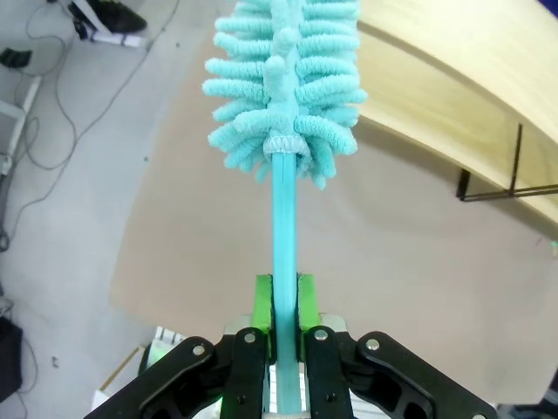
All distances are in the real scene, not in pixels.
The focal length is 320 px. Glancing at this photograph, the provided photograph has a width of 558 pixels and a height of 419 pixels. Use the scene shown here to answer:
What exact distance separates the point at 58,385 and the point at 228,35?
2.084m

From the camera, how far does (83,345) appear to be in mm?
1355

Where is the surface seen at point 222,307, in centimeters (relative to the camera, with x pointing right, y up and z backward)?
(-10.7, -16.6, -55.0)

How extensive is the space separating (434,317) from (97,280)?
1465mm

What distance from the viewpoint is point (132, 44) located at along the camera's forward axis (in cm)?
133.8

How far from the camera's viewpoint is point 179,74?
4.508 feet

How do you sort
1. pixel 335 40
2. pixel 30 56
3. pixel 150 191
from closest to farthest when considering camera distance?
pixel 335 40 → pixel 150 191 → pixel 30 56

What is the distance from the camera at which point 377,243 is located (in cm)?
56.4

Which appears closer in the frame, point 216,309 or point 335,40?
point 335,40

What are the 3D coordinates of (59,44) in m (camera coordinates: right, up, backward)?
(-1.297, 0.992, -1.325)

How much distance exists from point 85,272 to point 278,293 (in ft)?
5.260

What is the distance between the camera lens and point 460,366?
58.1 cm

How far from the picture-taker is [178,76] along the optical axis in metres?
1.374

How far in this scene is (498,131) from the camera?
0.414m

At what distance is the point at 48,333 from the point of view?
4.398ft

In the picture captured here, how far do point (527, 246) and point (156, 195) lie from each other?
0.814m

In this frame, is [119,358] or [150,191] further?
[119,358]

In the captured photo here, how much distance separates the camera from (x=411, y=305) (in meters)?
0.571

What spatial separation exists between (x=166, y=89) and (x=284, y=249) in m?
1.497

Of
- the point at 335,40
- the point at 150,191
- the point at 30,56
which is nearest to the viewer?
the point at 335,40

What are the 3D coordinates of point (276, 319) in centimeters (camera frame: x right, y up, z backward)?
(-0.2, -4.3, -12.5)

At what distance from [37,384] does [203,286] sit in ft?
6.036
